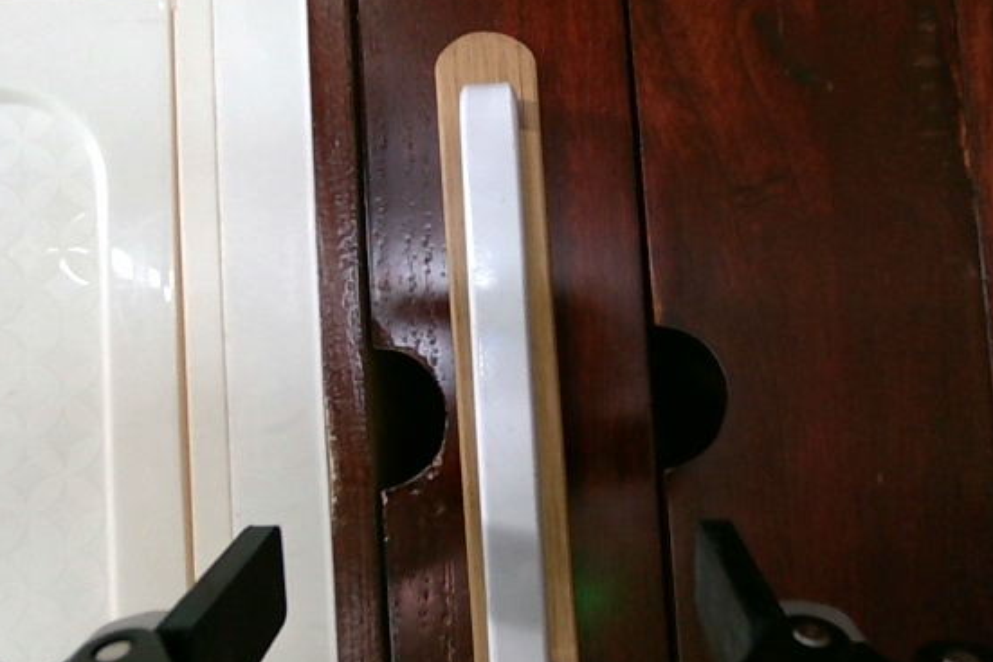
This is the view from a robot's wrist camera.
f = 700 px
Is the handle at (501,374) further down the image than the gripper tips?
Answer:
no
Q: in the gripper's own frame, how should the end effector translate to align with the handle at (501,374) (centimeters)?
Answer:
right 0.4; up 2.6
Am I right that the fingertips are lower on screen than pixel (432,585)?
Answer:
no
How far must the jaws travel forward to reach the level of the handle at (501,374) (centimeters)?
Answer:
1.3
